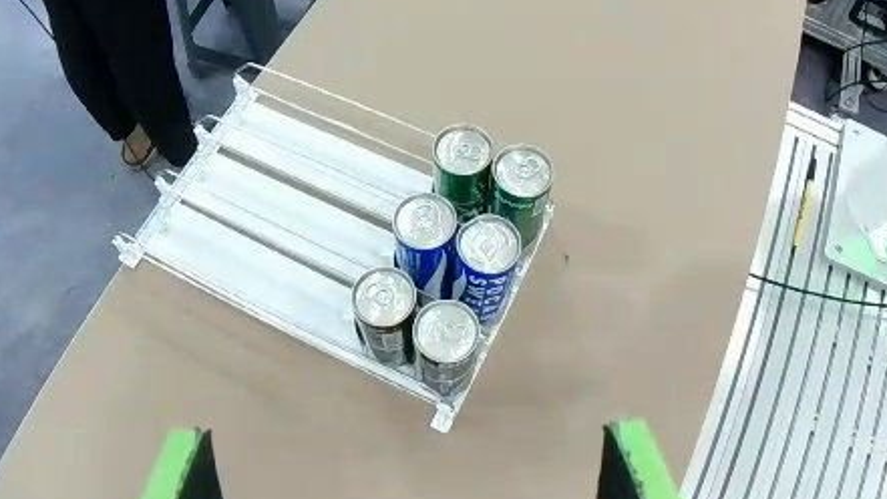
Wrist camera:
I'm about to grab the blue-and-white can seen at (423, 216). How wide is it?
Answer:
Around 4.5 cm
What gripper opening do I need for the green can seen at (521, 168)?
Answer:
Around 4.7 cm
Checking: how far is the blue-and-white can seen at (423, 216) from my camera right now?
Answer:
Around 58.1 cm
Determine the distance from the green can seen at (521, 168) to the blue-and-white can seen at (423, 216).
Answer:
Around 9.4 cm
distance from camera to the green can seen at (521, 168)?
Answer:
Around 59.9 cm
